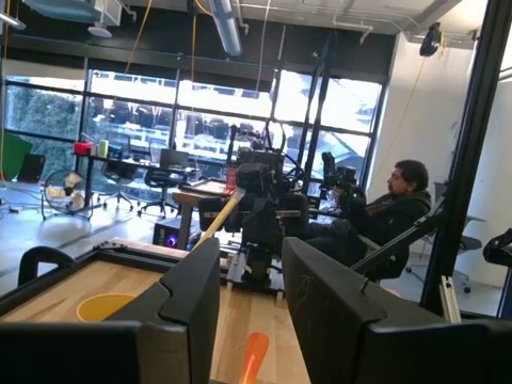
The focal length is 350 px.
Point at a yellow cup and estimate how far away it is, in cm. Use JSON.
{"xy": [102, 304], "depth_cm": 39.0}
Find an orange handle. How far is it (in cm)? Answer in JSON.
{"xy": [258, 340], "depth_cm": 33.6}
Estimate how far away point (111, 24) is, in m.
4.220
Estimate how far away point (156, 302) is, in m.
0.065
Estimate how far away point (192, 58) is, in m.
4.401
